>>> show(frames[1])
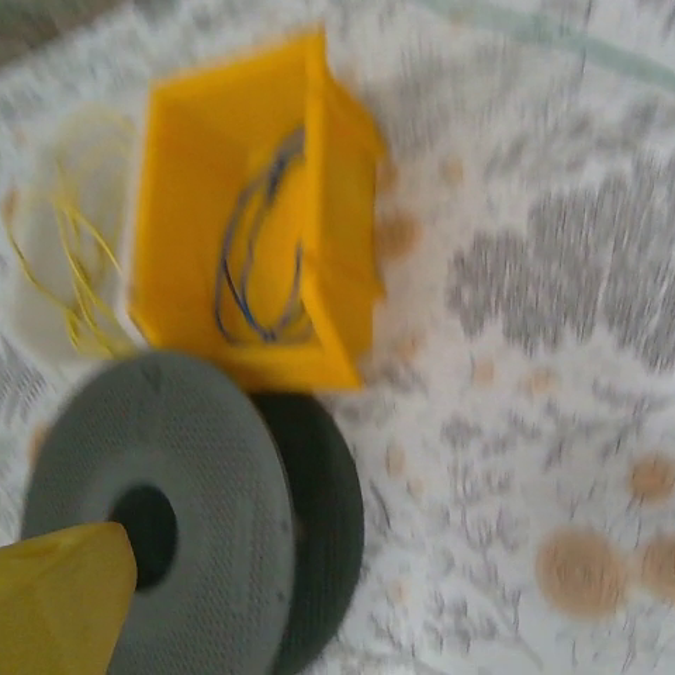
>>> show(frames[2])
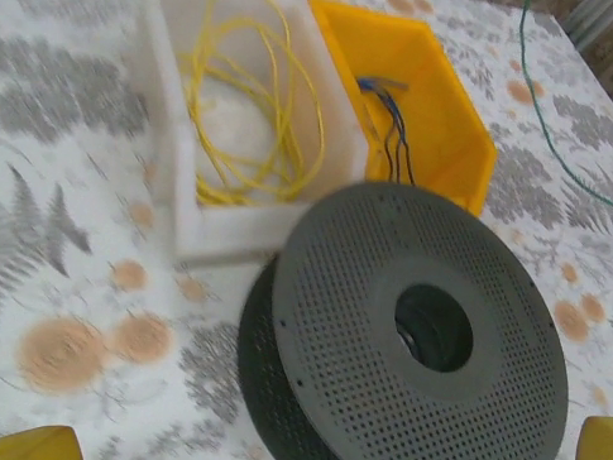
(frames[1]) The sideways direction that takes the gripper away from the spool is right.
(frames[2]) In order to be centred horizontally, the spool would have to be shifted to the left.
